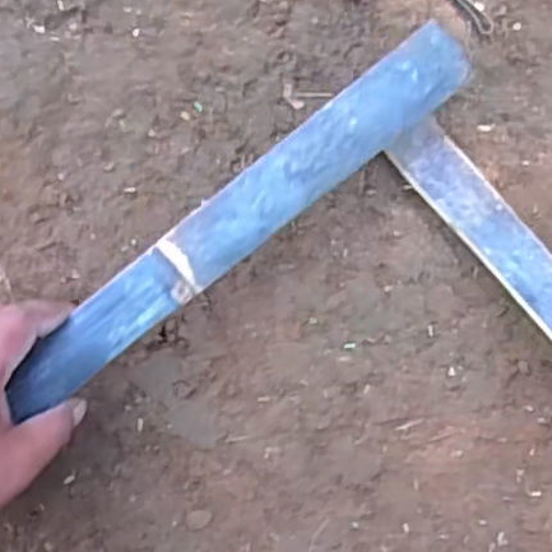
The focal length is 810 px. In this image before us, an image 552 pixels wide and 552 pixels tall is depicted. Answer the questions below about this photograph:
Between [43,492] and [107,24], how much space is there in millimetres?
285

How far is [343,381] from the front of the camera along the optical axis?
1.640 ft

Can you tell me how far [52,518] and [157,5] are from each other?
1.037 feet

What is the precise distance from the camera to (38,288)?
487 mm

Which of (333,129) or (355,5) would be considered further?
(355,5)

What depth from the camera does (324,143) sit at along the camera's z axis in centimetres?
44.4

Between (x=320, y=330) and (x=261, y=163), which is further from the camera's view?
(x=320, y=330)

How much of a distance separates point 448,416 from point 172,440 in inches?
6.81

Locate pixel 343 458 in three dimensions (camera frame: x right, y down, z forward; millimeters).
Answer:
(42, 115, 503)

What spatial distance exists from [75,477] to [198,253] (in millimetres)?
167

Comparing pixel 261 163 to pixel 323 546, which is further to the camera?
pixel 323 546

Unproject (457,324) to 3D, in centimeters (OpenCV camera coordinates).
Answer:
(11.2, 3.1, 50.6)

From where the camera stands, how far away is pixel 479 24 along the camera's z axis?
1.645 ft

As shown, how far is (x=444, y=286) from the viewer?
50.4 cm

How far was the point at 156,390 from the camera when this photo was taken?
1.625 ft

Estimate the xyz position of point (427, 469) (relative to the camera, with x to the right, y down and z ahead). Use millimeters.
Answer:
(97, 124, 512)

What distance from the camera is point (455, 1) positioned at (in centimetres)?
49.9

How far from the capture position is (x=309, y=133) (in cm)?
44.5

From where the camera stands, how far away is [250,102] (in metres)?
0.491

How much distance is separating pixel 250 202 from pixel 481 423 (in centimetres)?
20.8

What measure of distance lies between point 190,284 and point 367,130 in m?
0.126
